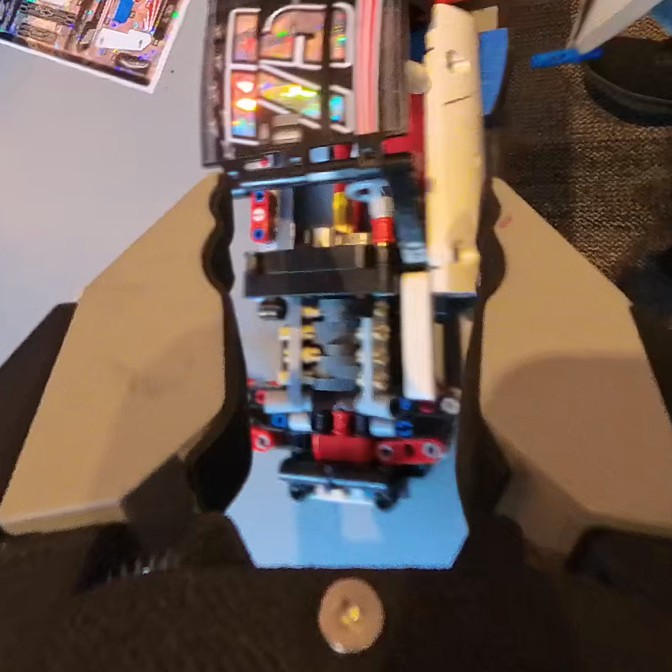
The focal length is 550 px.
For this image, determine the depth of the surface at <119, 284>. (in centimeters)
9.6 centimeters
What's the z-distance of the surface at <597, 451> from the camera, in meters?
0.071 meters
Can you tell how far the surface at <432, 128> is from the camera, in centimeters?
16.7 centimeters
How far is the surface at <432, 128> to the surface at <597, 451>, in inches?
5.0 inches
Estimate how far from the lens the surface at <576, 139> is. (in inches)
31.6 inches
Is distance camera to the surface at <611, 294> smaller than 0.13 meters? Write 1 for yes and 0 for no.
1
